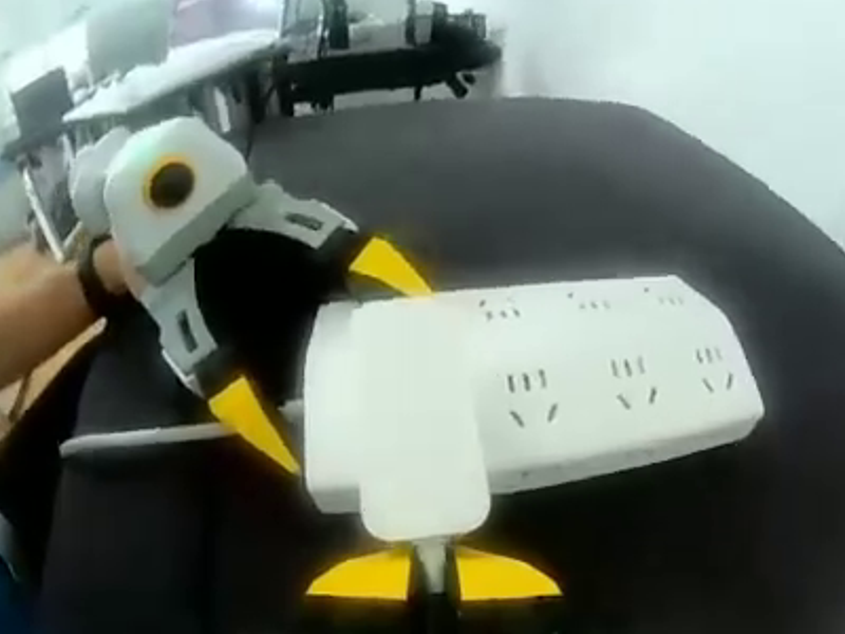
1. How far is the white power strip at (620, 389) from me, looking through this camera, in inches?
7 inches
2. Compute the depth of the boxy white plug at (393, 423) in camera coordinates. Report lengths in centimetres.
11 centimetres
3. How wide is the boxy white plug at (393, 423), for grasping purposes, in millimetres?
30 millimetres
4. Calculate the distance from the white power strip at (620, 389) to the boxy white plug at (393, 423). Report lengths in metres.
0.10 metres
